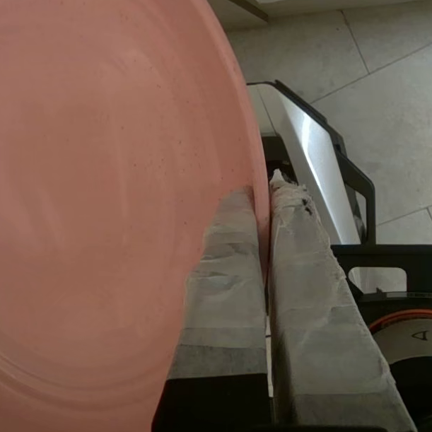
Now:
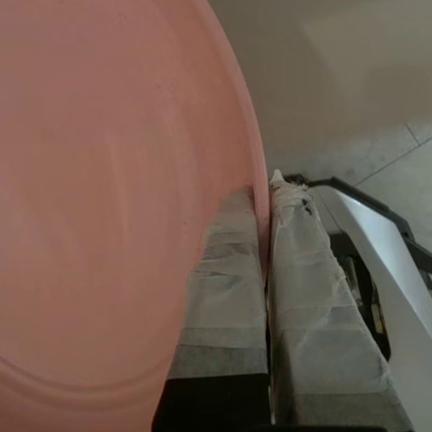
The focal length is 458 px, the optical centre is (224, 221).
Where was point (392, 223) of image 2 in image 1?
[327, 133]
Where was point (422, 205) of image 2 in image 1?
[362, 136]
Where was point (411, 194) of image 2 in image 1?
[354, 124]
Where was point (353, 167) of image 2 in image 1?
[302, 88]
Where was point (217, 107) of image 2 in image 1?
moved
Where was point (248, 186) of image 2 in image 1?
on the gripper
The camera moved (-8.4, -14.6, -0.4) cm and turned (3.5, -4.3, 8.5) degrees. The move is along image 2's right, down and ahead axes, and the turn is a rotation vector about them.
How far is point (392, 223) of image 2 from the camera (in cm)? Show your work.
Match in image 1: (327, 133)
Lens distortion: small
Corrected for the turn = (327, 133) rotated by (-3.5, 4.3, -8.5) degrees = (350, 143)
Shift in y = 143 - 223 = -80 px
Pixels from centre = 143 - 221 = -78 px
Depth = (focal length * move down - pixels from centre * move ahead) / shift = (458 * (-14.6) - (-78) * (-0.4)) / (-80) = (-6686.8 - 31.2) / (-80) = -6718 / (-80) = 84.0 cm
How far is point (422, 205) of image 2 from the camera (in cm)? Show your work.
Match in image 1: (362, 136)
Lens distortion: small
Corrected for the turn = (362, 136) rotated by (-3.5, 4.3, -8.5) degrees = (386, 141)
Shift in y = 141 - 205 = -64 px
Pixels from centre = 141 - 221 = -80 px
Depth = (focal length * move down - pixels from centre * move ahead) / shift = (458 * (-14.6) - (-80) * (-0.4)) / (-64) = (-6686.8 - 32) / (-64) = -6718.8 / (-64) = 105.0 cm
